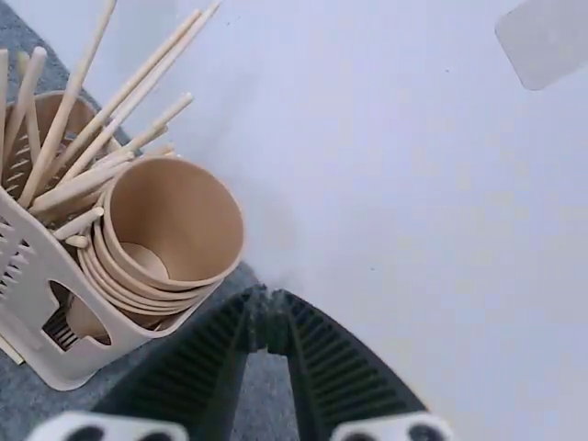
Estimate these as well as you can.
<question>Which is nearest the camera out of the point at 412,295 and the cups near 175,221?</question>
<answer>The cups near 175,221.</answer>
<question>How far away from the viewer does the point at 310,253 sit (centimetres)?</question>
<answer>45.4 cm.</answer>
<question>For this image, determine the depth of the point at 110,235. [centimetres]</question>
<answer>18.3 cm.</answer>
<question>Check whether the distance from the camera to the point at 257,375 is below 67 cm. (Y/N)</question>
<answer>Y.</answer>
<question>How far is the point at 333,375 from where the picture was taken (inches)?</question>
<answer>3.5 in.</answer>
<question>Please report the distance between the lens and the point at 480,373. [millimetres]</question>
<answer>451 mm.</answer>
